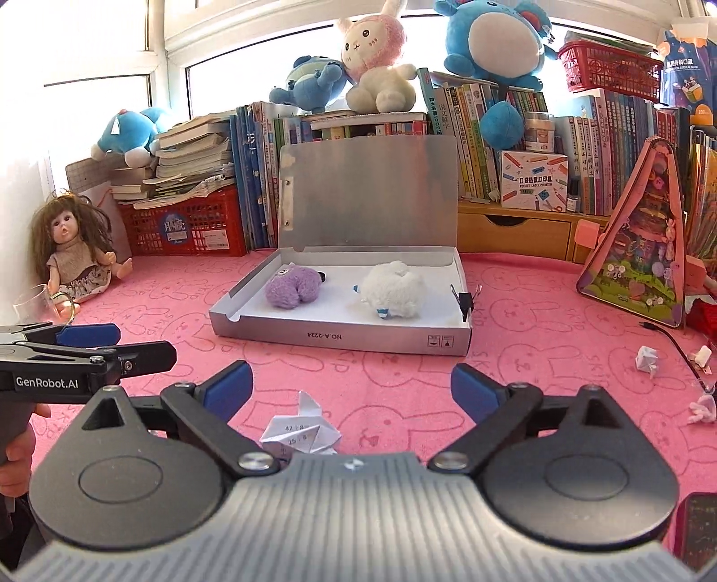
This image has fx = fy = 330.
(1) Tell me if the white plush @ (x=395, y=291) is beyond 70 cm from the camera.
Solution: No.
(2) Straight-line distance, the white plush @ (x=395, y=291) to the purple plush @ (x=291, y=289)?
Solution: About 13.8 cm apart.
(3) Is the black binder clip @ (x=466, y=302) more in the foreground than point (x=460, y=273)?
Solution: Yes.
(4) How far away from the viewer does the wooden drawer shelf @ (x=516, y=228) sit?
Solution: The wooden drawer shelf @ (x=516, y=228) sits about 50.9 cm away.
